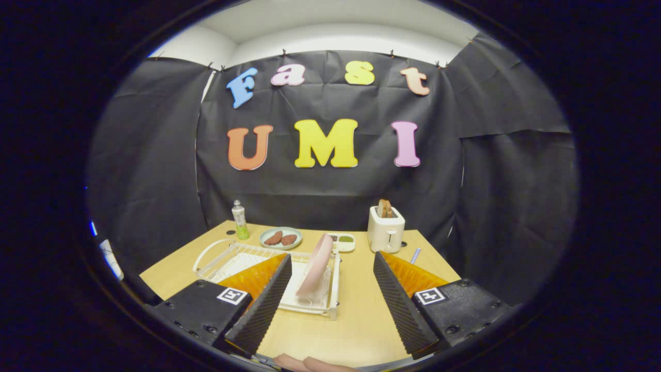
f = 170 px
The white toaster at pixel <386, 230> vs the light dish at pixel <280, 238>: is the first one farther from the camera? Return a boolean.
Answer: False
Is it the small green bottle at pixel <239, 220> or the spot at <346, 278> that's farther from the camera? Use a full sentence.
Answer: Ranking the small green bottle at pixel <239, 220> and the spot at <346, 278> by depth, the farther comes out as the small green bottle at pixel <239, 220>.
Which is at less depth: the spot at <349, 310> or the spot at <221, 217>? Use a full sentence.
Answer: Between the spot at <349, 310> and the spot at <221, 217>, the one closer to the camera is the spot at <349, 310>.
Tell me the distance from the viewpoint to the spot at <327, 271>. Roughly is fine. Use a full sentence.
Answer: The distance between the lens and the spot at <327, 271> is 48 centimeters.
